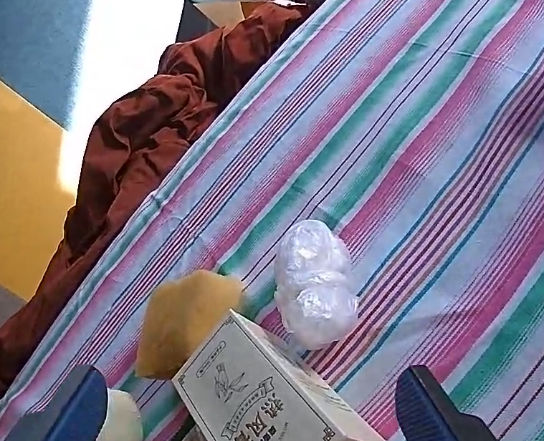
Operator: distance camera pixel column 281, row 288
Robot: around 0.229 m
Operator: Which lies at a shorter distance from the camera: pixel column 509, row 124 or pixel column 167, row 332?
Robot: pixel column 509, row 124
Operator: If I'm looking through this camera, how far away is pixel column 405, row 391?
Robot: around 0.106 m
Operator: Of pixel column 451, row 66 and pixel column 484, row 257, which has the smaller depth?
Robot: pixel column 484, row 257
Operator: What's the distance from my viewpoint to pixel column 342, row 177?
Robot: around 0.292 m
